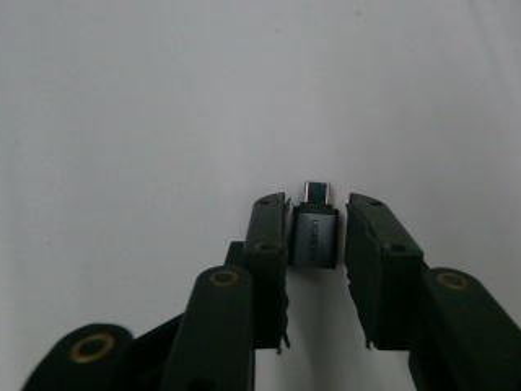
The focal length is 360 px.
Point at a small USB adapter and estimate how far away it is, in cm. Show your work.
Location: (316, 215)
Endpoints: (292, 224), (336, 226)
Apparent size = sqrt((336 - 292)**2 + (226 - 224)**2) = 44 px
Physical size ~ 1.1 cm
Depth = focal length * physical size / apparent size = 360 * 1.1 / 44 = 9.0 cm
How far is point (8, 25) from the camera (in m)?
0.131
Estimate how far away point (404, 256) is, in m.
0.067
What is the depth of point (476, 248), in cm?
11.0
